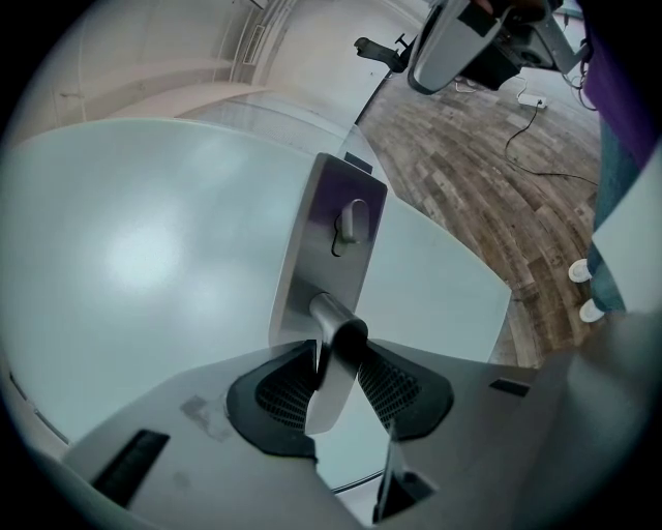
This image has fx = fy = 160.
Q: How far into the scene is the spot at pixel 263,127, counting from the camera (centimeters)? Tell me briefly.
A: Roughly 116.7 cm.
Q: Could you tell me how far apart the spot at pixel 307,204 and the spot at pixel 416,183 really are (centimeters)? Tell me briefly.
A: Looks like 160.0 cm.
Q: How far from the spot at pixel 263,127 is the spot at pixel 332,228 (centimeters)? Tell me briefly.
A: Around 180.4 cm.
Q: Looking at this photo, what's the depth of the spot at pixel 405,155 (centimeters)? Answer in a sentence.
A: I'd say 147.9 cm.
Q: what is distance of the spot at pixel 307,204 to the camera
Report lengths in centimeters. Answer in a sentence.
A: It's 11.2 cm away.
